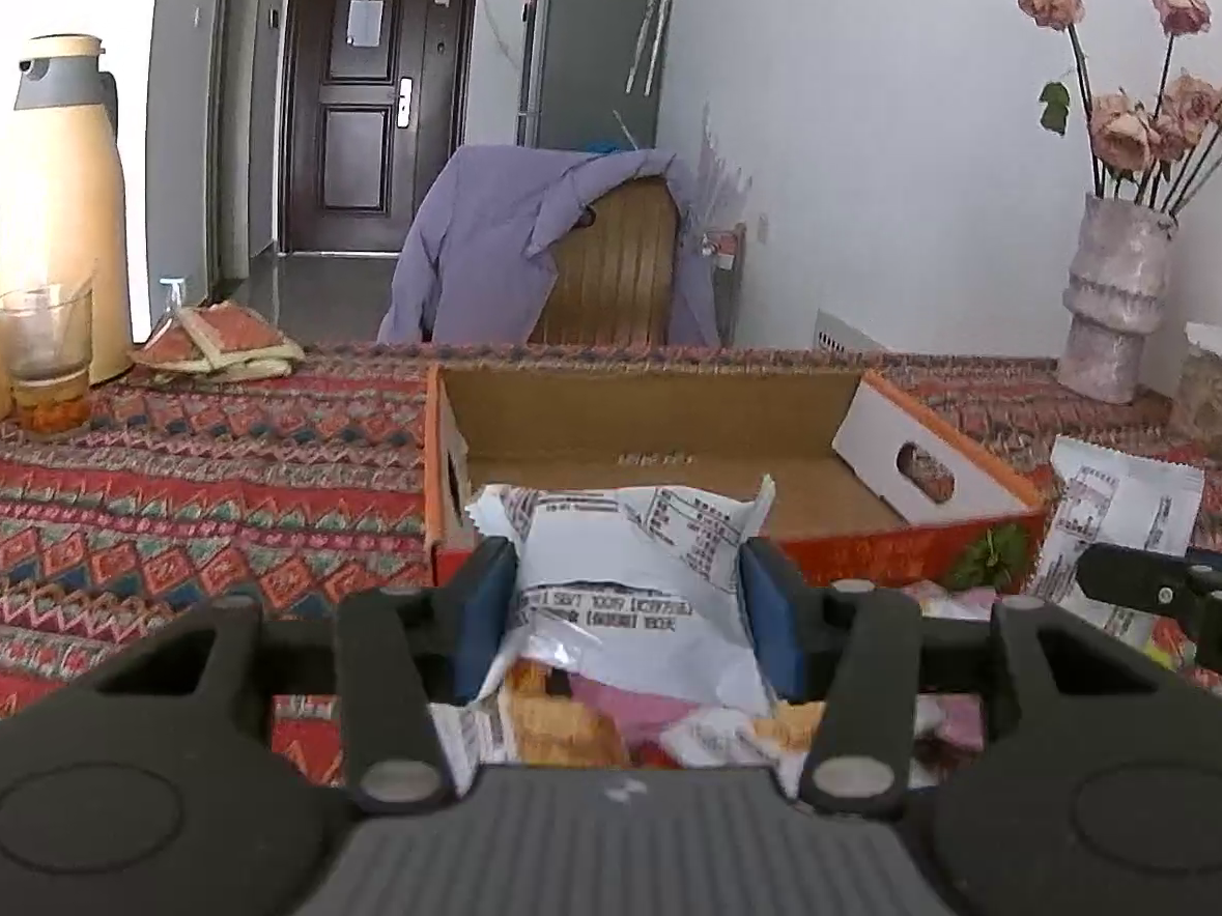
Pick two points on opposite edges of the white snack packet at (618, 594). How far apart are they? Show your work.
Actual span ≈ 3.5 cm
Endpoints: (617, 687), (621, 489)
Span in the image = sqrt((621 - 617)^2 + (687 - 489)^2) = 198 px
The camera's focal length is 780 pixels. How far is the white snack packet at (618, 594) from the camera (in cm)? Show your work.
Distance = focal length * actual span / span in the image = 780 * 3.5 / 198 = 13.8 cm
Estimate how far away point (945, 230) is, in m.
1.347
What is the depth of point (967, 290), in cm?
128.9
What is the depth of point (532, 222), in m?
1.320
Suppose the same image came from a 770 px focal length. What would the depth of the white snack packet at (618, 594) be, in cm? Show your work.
Distance = focal length * actual span / span in the image = 770 * 3.5 / 198 = 13.6 cm
